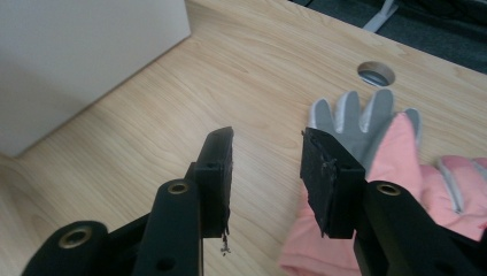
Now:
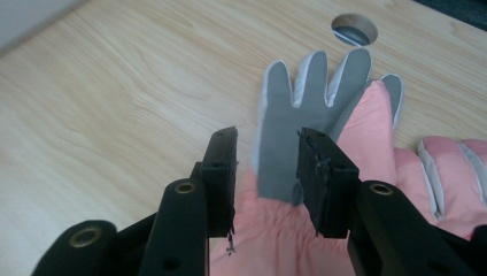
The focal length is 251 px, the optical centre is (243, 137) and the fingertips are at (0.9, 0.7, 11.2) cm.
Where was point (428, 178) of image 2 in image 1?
[448, 185]
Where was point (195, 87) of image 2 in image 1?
[255, 119]
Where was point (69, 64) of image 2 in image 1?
[157, 101]
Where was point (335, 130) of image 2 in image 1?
[372, 149]
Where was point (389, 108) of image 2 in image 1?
[413, 133]
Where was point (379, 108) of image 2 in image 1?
[404, 132]
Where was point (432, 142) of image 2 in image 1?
[449, 159]
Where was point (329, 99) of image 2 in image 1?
[363, 127]
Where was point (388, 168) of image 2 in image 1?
[416, 175]
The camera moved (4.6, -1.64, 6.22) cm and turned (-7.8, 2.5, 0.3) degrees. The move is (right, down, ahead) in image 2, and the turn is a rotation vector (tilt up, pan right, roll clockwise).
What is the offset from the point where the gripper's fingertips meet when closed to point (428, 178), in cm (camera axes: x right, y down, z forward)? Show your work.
Match in image 1: (448, 185)
Lens distortion: small
Corrected for the turn = (448, 185) rotated by (7.8, -2.5, -0.3) degrees = (427, 148)
Parallax in y = 148 − 178 = -30 px
Pixels from centre = 148 − 137 = 11 px
Depth = (focal length × move down − pixels from centre × move ahead) / parallax = (251 × (-1.64) − 11 × 6.22) / (-30) = (-411.64 − 68.42) / (-30) = -480.06 / (-30) = 16.0 cm
Right of the camera ≈ 12.0 cm
Down from the camera ≈ 2.7 cm
Offset = (right, down, depth) − fingertips = (12.0, 2.7, 16.0) − (0.9, 0.7, 11.2) = (11.1, 2.0, 4.8) cm
Between the fingers? no
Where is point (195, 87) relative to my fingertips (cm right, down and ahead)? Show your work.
Match in image 1: (255, 119)
Lens distortion: small
Corrected for the turn = (255, 119) rotated by (7.8, -2.5, -0.3) degrees = (244, 84)
Parallax in x = 244 − 195 = 49 px
Pixels from centre = 244 − 243 = 1 px
Depth = (focal length × move right − pixels from centre × move ahead) / parallax = (251 × 4.6 − 1 × 6.22) / 49 = (1154.6 − 6.22) / 49 = 1148.38 / 49 = 23.4 cm
Right of the camera = (x − centre x) × depth / focal length = (195 − 243) × 23.4 / 251 = -4.5 cm
Down from the camera = (y − centre y) × depth / focal length = (87 − 137) × 23.4 / 251 = -4.7 cm
Offset = (right, down, depth) − fingertips = (-4.5, -4.7, 23.4) − (0.9, 0.7, 11.2) = (-5.4, -5.4, 12.2) cm
Between the fingers? no
